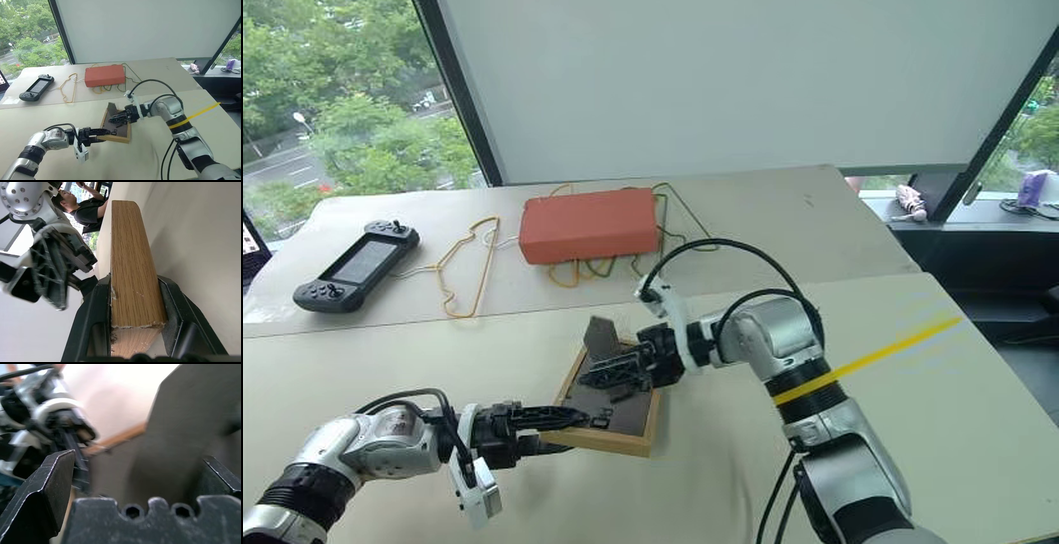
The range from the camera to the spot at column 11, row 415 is 9.2 inches.
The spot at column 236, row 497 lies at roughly 2.4 inches from the camera.
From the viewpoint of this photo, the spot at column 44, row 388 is 7.6 inches away.
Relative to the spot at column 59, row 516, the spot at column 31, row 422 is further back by 3.5 inches.
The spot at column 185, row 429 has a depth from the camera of 3.7 inches.
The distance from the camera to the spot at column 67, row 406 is 7.0 inches.
